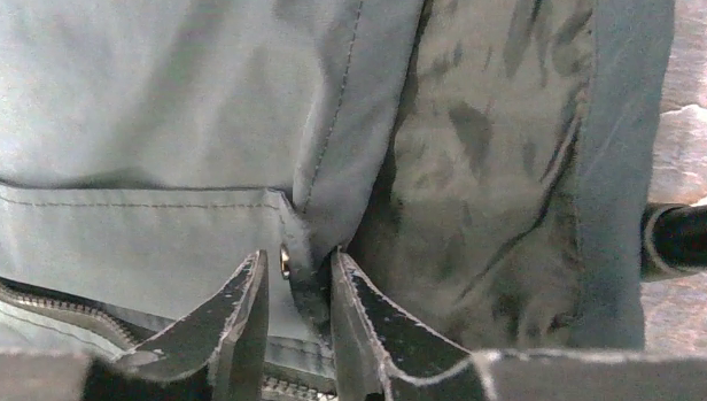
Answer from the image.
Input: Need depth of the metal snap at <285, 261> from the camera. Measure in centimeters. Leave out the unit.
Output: 15.1
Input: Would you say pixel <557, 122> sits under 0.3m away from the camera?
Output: Yes.
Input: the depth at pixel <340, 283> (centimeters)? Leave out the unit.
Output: 12.3
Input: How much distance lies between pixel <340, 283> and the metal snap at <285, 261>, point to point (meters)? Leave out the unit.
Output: 0.034
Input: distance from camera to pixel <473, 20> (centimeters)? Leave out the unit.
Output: 13.7
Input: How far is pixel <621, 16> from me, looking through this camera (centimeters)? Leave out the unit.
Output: 11.9
